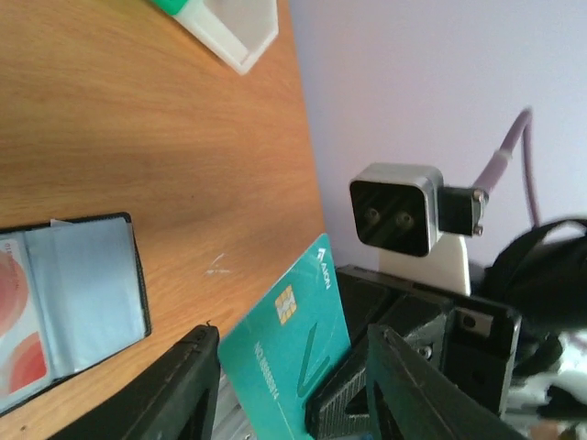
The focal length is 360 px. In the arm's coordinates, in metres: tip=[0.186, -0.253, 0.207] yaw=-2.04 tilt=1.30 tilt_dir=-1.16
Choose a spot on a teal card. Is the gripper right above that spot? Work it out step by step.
Teal card: pixel (276, 357)
Spot straight below the gripper: (243, 344)
Offset right in the image ≈ 0.017 m
Offset up in the image ≈ -0.003 m
Image right, in the arm's axes = (cos(yaw), sin(yaw)) = (cos(-2.04), sin(-2.04)) = (-0.452, -0.892)
Image up, in the arm's axes = (-sin(yaw), cos(yaw)) = (0.892, -0.452)
Move = offset right · image right + offset up · image up = 0.017 · (-0.452, -0.892) + (-0.003) · (0.892, -0.452) = (-0.010, -0.014) m
Target = tip + move = (0.186, -0.253) + (-0.010, -0.014) = (0.176, -0.267) m
Length of the move = √((-0.010)² + (-0.014)²) = 0.017 m
Lined up (within 0.02 m)? 0.017 < 0.02, so yes
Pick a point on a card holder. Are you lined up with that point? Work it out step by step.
Card holder: pixel (84, 311)
Spot straight below the gripper: (243, 344)
Offset right in the image ≈ 0.075 m (measured in the arm's xy plane; from this camera angle, the point appears left of the landing spot)
Offset up in the image ≈ 0.025 m
Image right, in the arm's axes = (cos(yaw), sin(yaw)) = (cos(-2.04), sin(-2.04)) = (-0.452, -0.892)
Image up, in the arm's axes = (-sin(yaw), cos(yaw)) = (0.892, -0.452)
Move = offset right · image right + offset up · image up = 0.075 · (-0.452, -0.892) + 0.025 · (0.892, -0.452) = (-0.012, -0.078) m
Target = tip + move = (0.186, -0.253) + (-0.012, -0.078) = (0.174, -0.331) m
Length of the move = √((-0.012)² + (-0.078)²) = 0.079 m
Lined up (within 0.02 m)? 0.079 ≥ 0.02, so no
